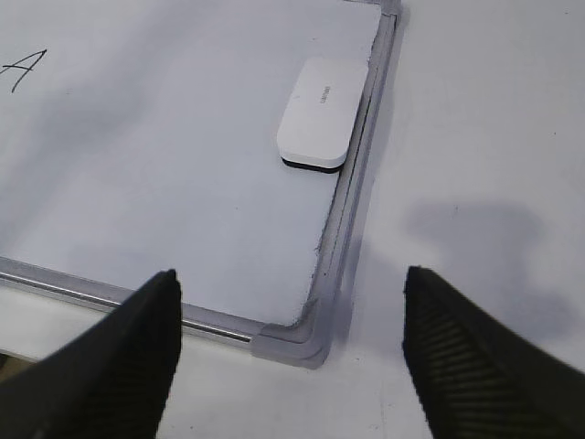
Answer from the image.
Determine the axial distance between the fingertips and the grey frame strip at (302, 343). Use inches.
5.0
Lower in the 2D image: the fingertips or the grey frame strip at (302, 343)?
the grey frame strip at (302, 343)
